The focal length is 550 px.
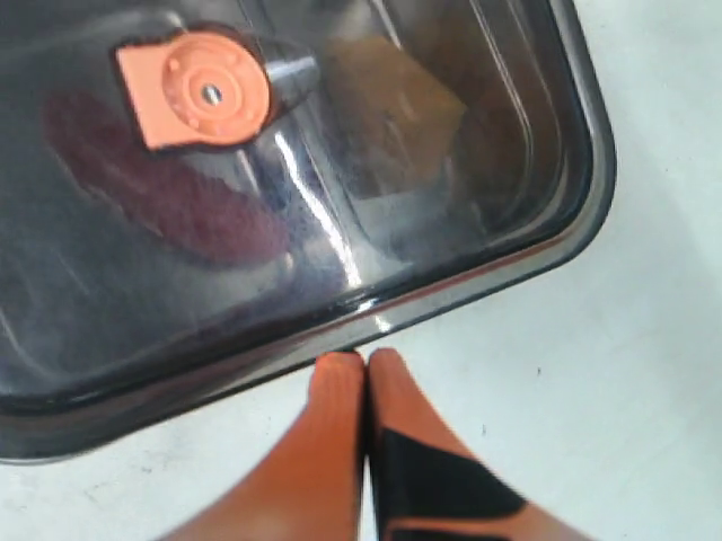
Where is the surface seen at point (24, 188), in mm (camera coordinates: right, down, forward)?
(-118, -20, 198)

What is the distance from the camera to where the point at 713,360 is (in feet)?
0.986

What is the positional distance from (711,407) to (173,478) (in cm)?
26.9

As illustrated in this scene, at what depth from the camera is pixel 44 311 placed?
0.641 feet

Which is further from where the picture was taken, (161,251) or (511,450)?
(511,450)

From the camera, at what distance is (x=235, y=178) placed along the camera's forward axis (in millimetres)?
215

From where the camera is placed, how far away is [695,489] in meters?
0.282

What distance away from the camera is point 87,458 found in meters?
0.196

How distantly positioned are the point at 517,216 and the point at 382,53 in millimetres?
93

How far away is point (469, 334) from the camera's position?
0.832ft

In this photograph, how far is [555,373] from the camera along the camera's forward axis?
0.266 metres

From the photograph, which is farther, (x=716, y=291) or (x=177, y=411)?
(x=716, y=291)

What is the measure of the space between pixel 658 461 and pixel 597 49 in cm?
21.6

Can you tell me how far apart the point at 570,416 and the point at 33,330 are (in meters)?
0.230

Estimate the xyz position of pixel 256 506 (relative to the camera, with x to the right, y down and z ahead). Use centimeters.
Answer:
(-1.2, 3.0, 6.4)

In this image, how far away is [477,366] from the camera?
0.252 m

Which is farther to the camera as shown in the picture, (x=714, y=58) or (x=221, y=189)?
(x=714, y=58)
